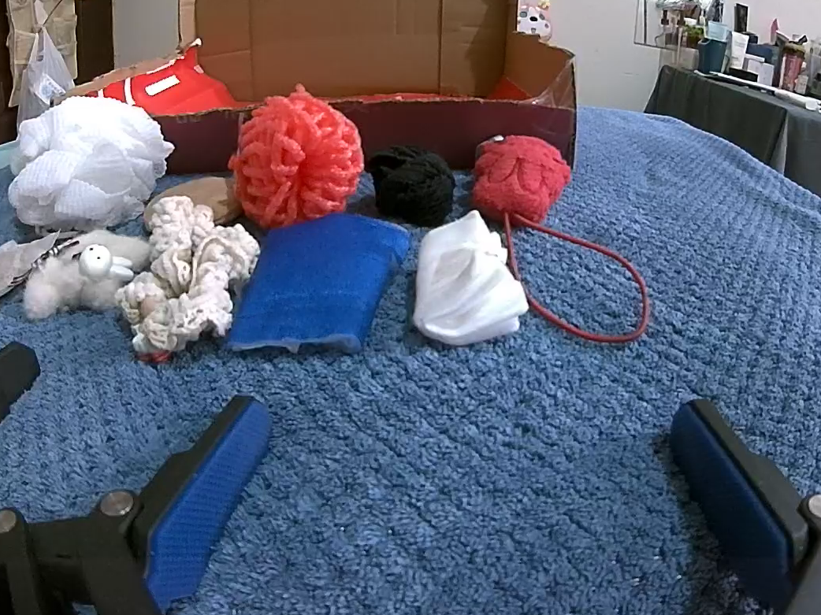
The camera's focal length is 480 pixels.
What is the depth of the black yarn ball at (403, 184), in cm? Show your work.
Physical size ~ 3.7 cm
Endpoints: (373, 181), (454, 191)
Size in the image = sqrt((454 - 373)**2 + (191 - 181)**2) = 82 px
Depth = focal length * physical size / size in the image = 480 * 3.7 / 82 = 21.7 cm
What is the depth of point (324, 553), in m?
0.08
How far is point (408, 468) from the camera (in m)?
0.10
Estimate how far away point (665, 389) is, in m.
0.12
